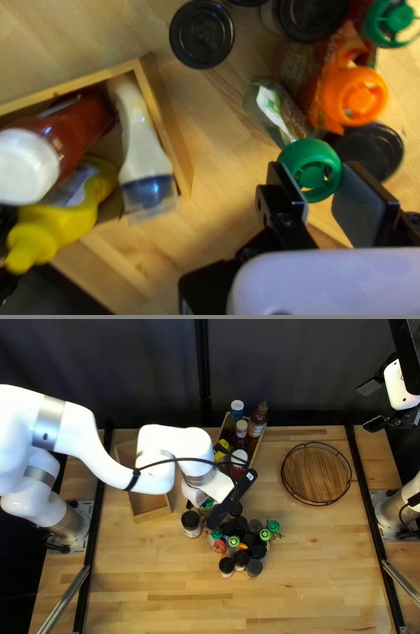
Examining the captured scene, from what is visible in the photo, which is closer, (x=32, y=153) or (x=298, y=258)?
(x=298, y=258)

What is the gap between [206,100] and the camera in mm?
335

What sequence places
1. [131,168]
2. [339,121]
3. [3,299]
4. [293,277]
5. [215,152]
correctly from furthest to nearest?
[3,299], [215,152], [131,168], [339,121], [293,277]

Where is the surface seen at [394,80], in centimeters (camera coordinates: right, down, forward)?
(18.6, -7.8, 32.7)

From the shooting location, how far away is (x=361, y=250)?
0.275 ft

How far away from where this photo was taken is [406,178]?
37.5 cm

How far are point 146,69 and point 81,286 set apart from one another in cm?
36.9

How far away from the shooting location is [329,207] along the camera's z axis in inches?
15.22

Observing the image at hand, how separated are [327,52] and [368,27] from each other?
3.9cm

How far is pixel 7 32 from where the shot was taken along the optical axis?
30.4cm

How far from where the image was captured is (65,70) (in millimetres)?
320

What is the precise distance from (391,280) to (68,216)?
0.250 m

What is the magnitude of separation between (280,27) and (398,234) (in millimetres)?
155

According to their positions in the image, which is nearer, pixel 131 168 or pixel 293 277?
pixel 293 277

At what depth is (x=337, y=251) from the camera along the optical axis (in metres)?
0.084

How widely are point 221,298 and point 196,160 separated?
277 mm

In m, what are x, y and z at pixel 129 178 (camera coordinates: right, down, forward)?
(-0.071, 0.018, 0.265)

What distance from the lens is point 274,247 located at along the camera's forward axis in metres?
0.110

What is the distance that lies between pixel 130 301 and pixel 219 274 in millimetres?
435

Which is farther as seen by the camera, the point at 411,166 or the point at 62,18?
the point at 411,166

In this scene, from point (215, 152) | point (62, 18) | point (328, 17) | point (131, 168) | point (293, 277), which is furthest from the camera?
point (215, 152)

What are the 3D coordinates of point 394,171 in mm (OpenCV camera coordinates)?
(133, 10, 232)

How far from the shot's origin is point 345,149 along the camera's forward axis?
0.735 ft
